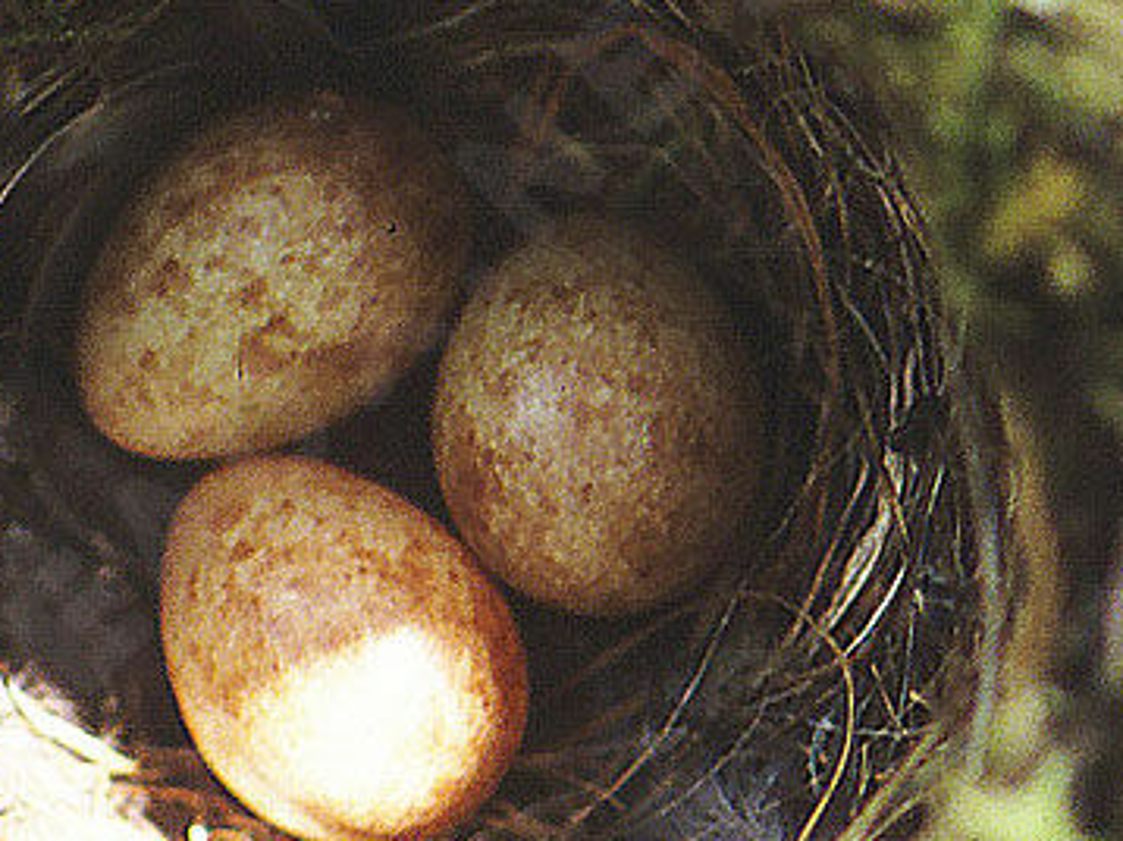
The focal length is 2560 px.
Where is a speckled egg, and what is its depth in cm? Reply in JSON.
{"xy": [597, 422], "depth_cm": 11.7}
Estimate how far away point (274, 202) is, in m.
0.119
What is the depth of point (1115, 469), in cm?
8.8
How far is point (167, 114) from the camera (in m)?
0.127
